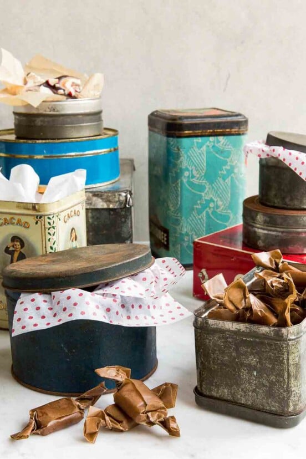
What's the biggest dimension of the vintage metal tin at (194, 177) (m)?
0.208 meters

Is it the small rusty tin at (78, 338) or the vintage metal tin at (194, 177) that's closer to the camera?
the small rusty tin

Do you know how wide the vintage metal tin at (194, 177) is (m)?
0.130 meters

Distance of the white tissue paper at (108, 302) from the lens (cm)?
92.3 centimeters

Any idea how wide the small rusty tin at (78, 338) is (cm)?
14.6 centimeters

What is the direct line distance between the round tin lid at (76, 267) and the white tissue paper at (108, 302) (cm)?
4.8 centimeters

